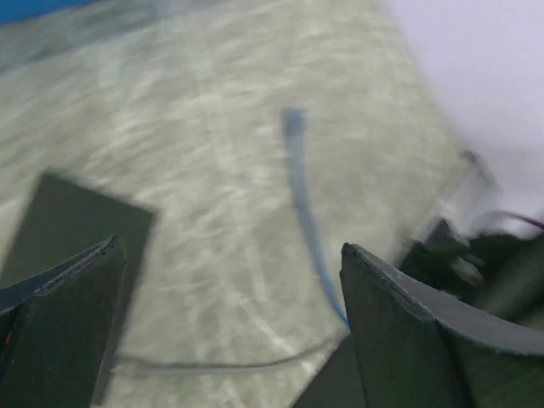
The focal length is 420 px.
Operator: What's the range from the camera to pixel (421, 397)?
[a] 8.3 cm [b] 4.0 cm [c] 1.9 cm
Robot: a
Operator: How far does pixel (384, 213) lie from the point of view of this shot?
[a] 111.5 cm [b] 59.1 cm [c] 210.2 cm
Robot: b
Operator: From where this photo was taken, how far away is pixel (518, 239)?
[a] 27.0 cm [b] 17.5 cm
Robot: a
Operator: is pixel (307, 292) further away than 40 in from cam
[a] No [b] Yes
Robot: a
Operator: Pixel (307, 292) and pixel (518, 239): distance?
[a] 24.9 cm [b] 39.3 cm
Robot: a
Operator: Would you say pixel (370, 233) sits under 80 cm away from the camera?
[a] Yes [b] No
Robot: a
